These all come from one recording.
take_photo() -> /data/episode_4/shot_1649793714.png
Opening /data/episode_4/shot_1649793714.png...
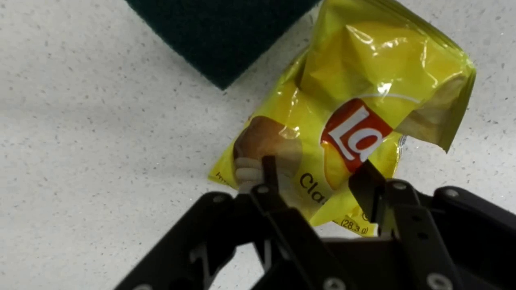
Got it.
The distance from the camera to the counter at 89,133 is 0.213 m.
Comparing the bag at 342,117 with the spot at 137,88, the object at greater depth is the spot at 137,88.
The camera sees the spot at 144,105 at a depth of 0.198 m.
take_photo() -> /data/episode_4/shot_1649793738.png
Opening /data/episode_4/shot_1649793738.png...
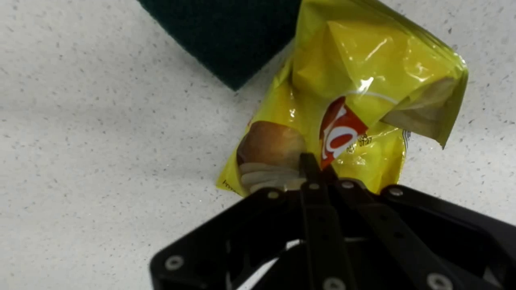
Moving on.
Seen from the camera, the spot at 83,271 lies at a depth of 0.301 m.
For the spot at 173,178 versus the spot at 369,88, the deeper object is the spot at 173,178.
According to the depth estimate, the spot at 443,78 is 0.131 m from the camera.
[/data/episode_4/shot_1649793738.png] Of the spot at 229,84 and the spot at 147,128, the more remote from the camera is the spot at 147,128.
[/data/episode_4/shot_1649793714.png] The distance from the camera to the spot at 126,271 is 0.297 m.
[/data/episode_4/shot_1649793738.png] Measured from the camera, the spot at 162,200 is 0.241 m away.
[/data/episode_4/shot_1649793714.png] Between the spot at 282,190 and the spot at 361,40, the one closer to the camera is the spot at 361,40.
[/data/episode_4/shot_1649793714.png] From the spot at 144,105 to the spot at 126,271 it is 0.192 m.
